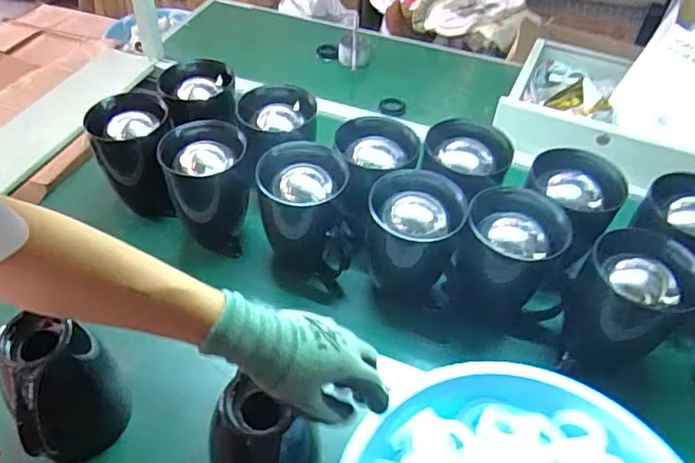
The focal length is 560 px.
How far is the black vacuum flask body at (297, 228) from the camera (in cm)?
87.2
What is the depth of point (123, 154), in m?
0.894
